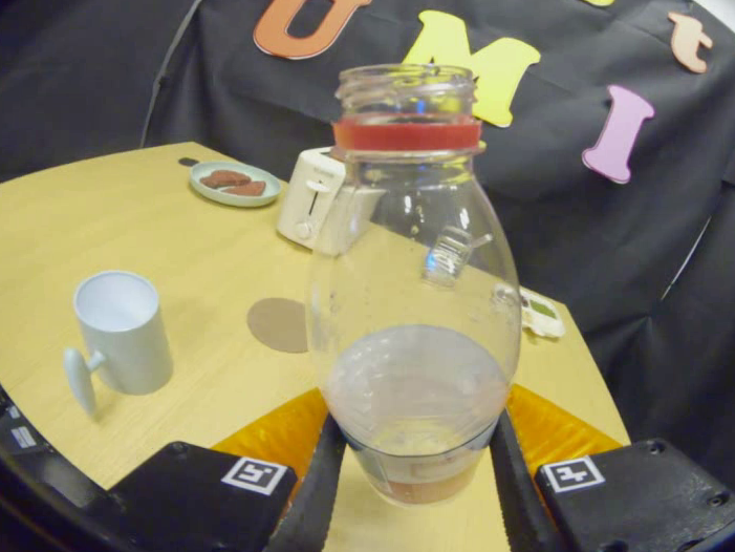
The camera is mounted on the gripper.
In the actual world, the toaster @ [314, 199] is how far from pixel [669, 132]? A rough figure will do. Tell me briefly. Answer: Straight-line distance, the toaster @ [314, 199] to pixel [669, 132]: 935 millimeters.
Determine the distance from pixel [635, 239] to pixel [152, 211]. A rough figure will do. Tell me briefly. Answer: From pixel [635, 239] to pixel [152, 211] it is 1133 millimeters.
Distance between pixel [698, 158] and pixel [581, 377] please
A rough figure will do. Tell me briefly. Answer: The segment joining pixel [698, 158] and pixel [581, 377] has a length of 818 millimeters.
